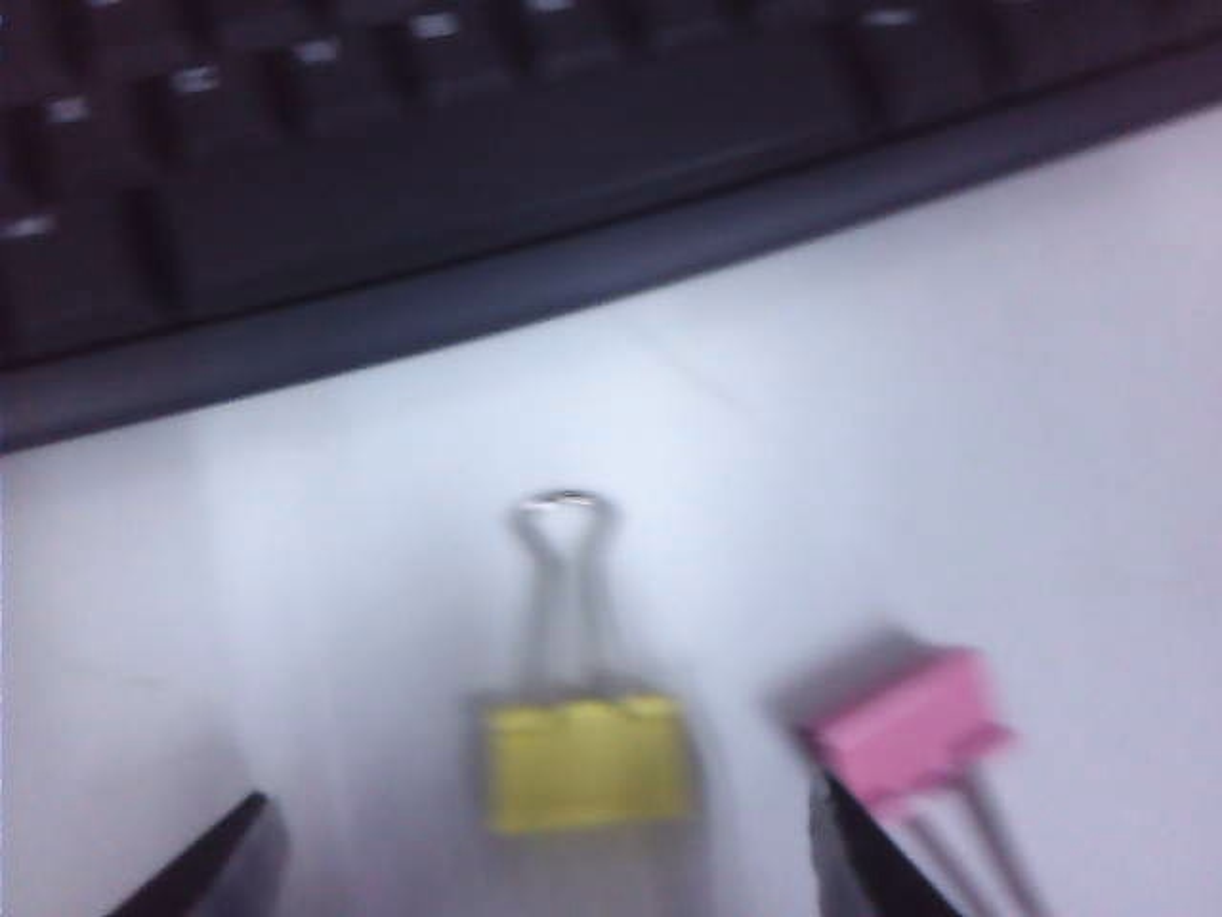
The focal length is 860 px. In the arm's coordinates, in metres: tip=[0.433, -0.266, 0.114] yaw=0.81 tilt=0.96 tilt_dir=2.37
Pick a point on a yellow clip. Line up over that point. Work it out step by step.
Yellow clip: at (583, 763)
Spot straight below the gripper: (549, 818)
Gap right in the picture ≈ 0.004 m
Gap up in the picture ≈ 0.008 m
Picture right, in the arm's axes = (cos(yaw), sin(yaw)) = (cos(0.81), sin(0.81)) = (0.689, 0.724)
Picture up, in the arm's axes = (-sin(yaw), cos(yaw)) = (-0.724, 0.689)
Move = gap right · picture right + gap up · picture up = 0.004 · (0.689, 0.724) + 0.008 · (-0.724, 0.689) = (-0.003, 0.008) m
Goal = tip + move = (0.433, -0.266) + (-0.003, 0.008) = (0.430, -0.258) m
Distance to move = √((-0.003)² + 0.008²) = 0.009 m
Lined up already (within 0.02 m)? 0.009 < 0.02, so yes
